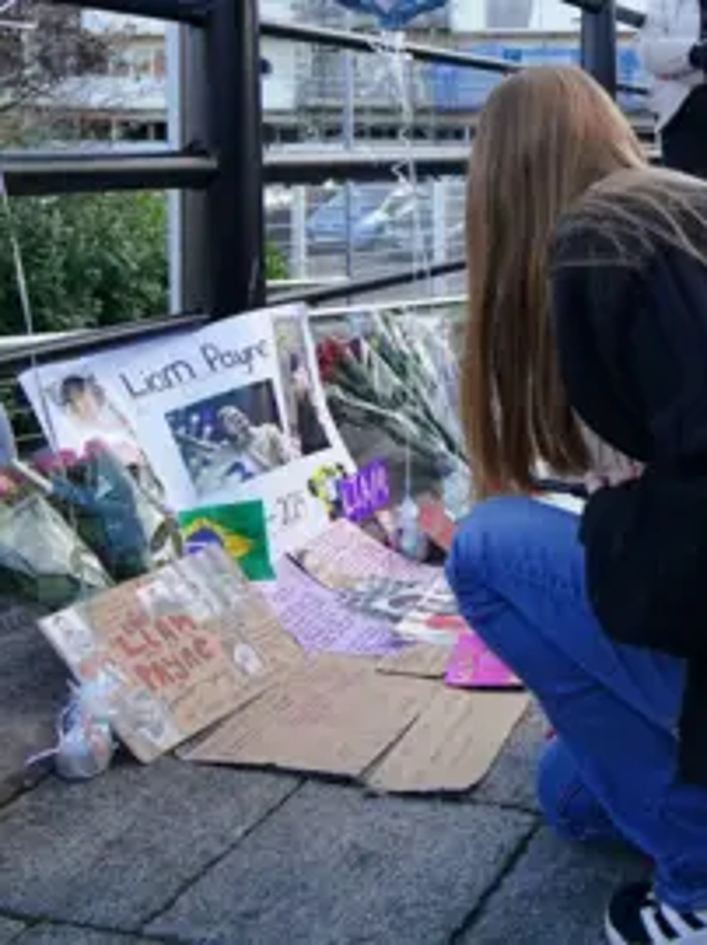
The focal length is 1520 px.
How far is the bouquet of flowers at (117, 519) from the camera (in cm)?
282.2
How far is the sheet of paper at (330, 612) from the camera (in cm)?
309.2
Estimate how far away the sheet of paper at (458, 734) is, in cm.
250.6
